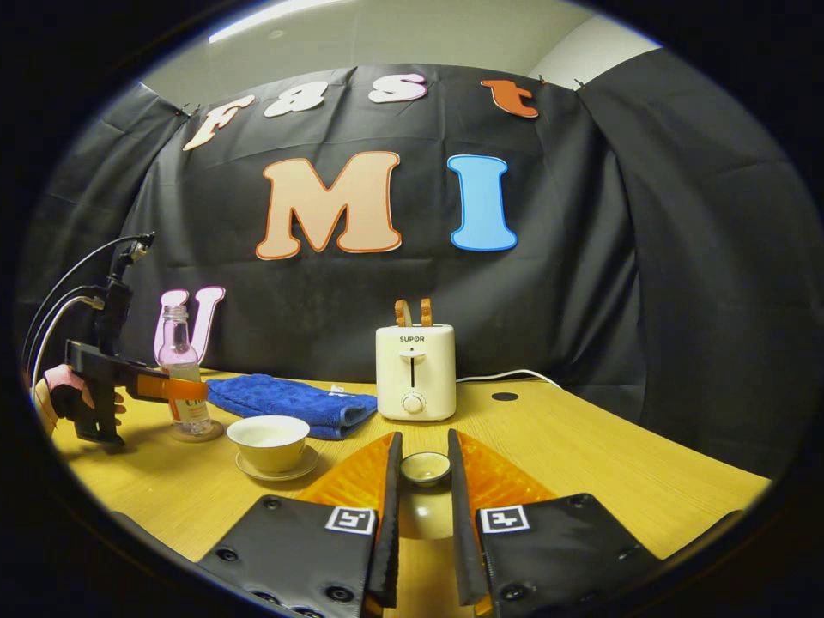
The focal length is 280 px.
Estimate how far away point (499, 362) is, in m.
0.676
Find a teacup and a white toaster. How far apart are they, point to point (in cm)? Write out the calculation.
Teacup: at (269, 436), depth ≈ 24.3 cm
White toaster: at (414, 348), depth ≈ 41.8 cm
Offset in the image plane ≈ 18.2 cm
Depth offset = 41.8 − 24.3 = 17.5 cm
Total distance = √(offset in the image plane² + depth offset²) = √(18.2² + 17.5²) = 25.2 cm
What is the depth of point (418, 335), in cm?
41.7
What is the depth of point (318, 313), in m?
0.685
